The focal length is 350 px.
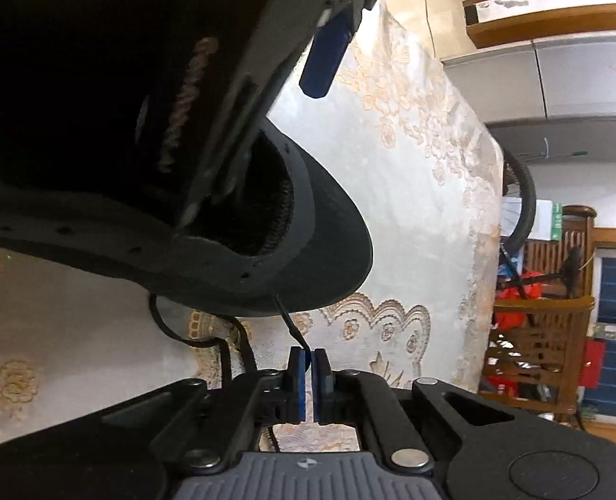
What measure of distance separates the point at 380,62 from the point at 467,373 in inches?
18.52

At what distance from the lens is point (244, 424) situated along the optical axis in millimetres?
67

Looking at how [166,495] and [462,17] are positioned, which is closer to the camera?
[166,495]

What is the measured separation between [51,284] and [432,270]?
0.384 metres

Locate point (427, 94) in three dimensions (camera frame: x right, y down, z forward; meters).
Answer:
(0.151, -0.200, 0.405)

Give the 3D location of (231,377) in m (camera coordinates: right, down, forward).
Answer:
(-0.052, 0.085, 0.223)

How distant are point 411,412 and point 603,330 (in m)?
2.357

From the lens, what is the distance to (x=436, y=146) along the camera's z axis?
0.415 meters

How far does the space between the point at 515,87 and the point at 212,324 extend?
83.76 inches

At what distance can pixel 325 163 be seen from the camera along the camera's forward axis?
28.2cm

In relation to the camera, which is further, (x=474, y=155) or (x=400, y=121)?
(x=474, y=155)

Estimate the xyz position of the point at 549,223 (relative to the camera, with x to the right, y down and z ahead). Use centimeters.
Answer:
(119.4, -14.9, 146.1)

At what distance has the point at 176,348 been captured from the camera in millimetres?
199

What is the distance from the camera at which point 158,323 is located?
0.189 metres

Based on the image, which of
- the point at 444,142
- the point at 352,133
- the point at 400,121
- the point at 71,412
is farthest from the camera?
the point at 444,142

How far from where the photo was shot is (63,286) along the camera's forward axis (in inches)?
6.03

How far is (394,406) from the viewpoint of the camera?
0.241 feet

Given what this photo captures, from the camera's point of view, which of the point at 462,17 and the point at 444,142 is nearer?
the point at 444,142

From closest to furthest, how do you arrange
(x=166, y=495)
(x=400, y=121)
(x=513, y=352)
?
(x=166, y=495)
(x=400, y=121)
(x=513, y=352)

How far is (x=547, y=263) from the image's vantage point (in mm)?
1809

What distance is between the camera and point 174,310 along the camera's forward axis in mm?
197

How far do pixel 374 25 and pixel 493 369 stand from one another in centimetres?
131.1

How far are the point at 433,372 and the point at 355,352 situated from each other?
178 mm
